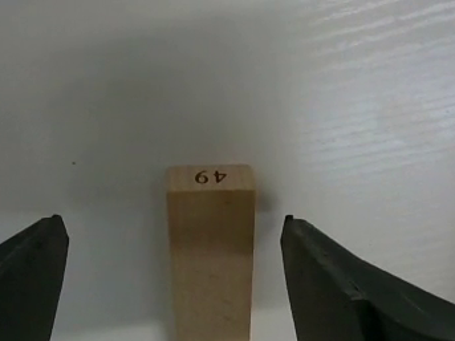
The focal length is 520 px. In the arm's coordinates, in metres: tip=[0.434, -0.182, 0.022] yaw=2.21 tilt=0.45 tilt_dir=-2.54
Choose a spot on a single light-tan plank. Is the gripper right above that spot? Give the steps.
Single light-tan plank: at (211, 268)
Going straight down, the gripper lands at: (171, 229)
Offset right in the picture ≈ 0.012 m
Offset up in the picture ≈ -0.011 m
Picture right, in the arm's axes = (cos(yaw), sin(yaw)) = (cos(2.21), sin(2.21)) = (-0.597, 0.803)
Picture up, in the arm's axes = (-sin(yaw), cos(yaw)) = (-0.803, -0.597)
Move = offset right · picture right + offset up · picture up = 0.012 · (-0.597, 0.803) + (-0.011) · (-0.803, -0.597) = (0.002, 0.016) m
Goal = tip + move = (0.434, -0.182) + (0.002, 0.016) = (0.436, -0.166) m
Distance to move = √(0.002² + 0.016²) = 0.016 m
Lined up (within 0.02 m)? 0.016 < 0.02, so yes
